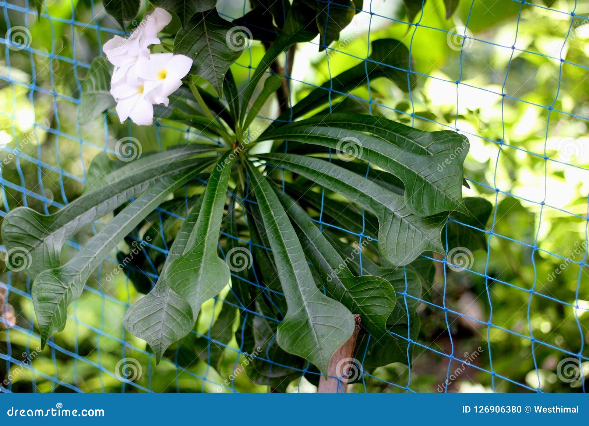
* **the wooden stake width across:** 3.4 centimeters.
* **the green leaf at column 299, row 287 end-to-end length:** 25.3 centimeters.
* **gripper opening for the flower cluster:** 9.7 centimeters.
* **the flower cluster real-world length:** 13.7 centimeters.
